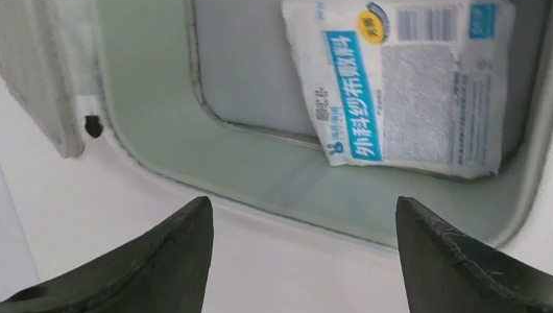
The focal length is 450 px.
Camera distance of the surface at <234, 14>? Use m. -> 0.276 m
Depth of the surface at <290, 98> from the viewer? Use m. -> 0.280 m
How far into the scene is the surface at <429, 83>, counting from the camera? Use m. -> 0.218 m
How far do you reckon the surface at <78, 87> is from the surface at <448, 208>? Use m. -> 0.201 m
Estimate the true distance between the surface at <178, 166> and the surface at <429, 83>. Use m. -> 0.143 m
